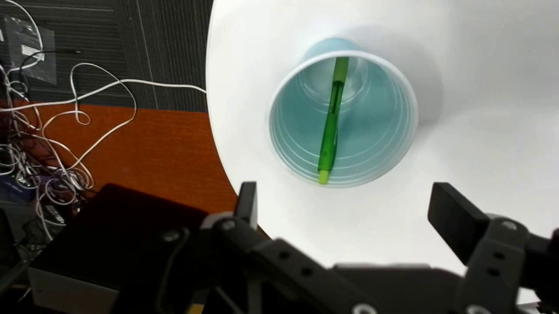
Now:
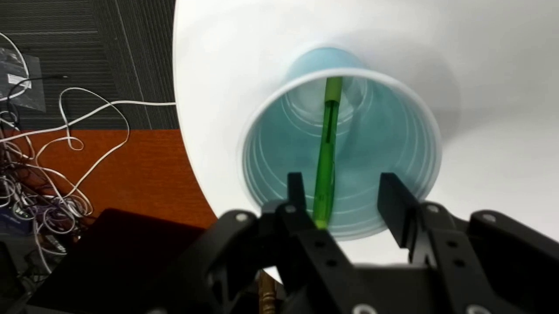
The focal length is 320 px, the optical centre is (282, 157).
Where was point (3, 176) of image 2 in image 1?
[9, 144]
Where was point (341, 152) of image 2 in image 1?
[342, 125]
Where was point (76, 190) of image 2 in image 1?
[79, 163]
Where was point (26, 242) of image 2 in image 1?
[25, 211]
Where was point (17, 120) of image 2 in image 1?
[27, 91]
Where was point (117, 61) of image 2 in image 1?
[130, 40]
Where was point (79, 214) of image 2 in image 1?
[81, 187]
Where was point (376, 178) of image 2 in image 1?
[369, 144]
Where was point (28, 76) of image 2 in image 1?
[41, 49]
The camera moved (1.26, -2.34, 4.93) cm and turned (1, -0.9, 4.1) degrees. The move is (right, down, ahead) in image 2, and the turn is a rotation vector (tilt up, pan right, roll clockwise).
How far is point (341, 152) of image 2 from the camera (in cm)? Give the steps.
Match in image 1: (342, 125)
Lens distortion: small
Corrected for the turn = (342, 125) rotated by (-1, 0.9, -4.1) degrees = (345, 126)
Disparity in y = 126 - 152 = -26 px
Pixels from centre = 126 - 157 = -31 px
Depth = (focal length * move down - pixels from centre * move ahead) / disparity = (320 * (-2.34) - (-31) * 4.93) / (-26) = (-748.8 - (-152.83)) / (-26) = -595.97 / (-26) = 22.9 cm
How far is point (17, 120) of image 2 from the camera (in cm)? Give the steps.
Match in image 1: (27, 91)
Lens distortion: small
Corrected for the turn = (27, 91) rotated by (-1, 0.9, -4.1) degrees = (32, 115)
Disparity in x = 32 - 17 = 15 px
Pixels from centre = 32 - 282 = -250 px
Depth = (focal length * move right - pixels from centre * move ahead) / disparity = (320 * 1.26 - (-250) * 4.93) / 15 = (403.2 - (-1232.5)) / 15 = 1635.7 / 15 = 109.0 cm
